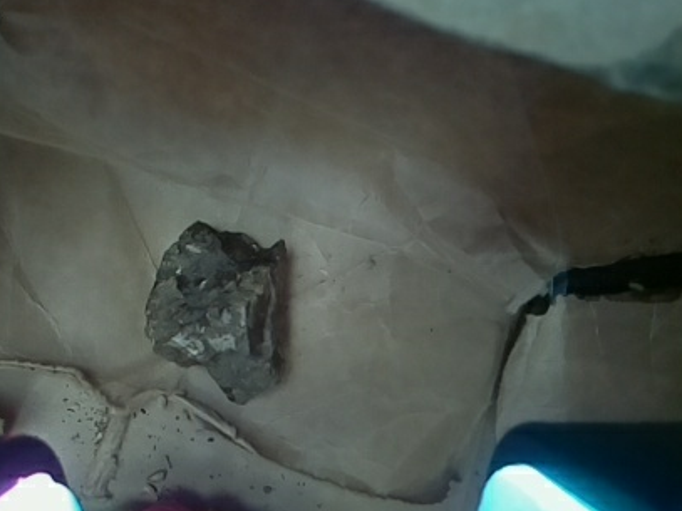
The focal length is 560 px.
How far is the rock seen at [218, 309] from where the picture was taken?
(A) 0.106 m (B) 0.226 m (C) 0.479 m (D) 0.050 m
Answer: (A) 0.106 m
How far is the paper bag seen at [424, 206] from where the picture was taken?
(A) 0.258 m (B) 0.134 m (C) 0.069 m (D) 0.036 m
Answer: (B) 0.134 m
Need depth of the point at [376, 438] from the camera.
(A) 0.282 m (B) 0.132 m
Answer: (B) 0.132 m
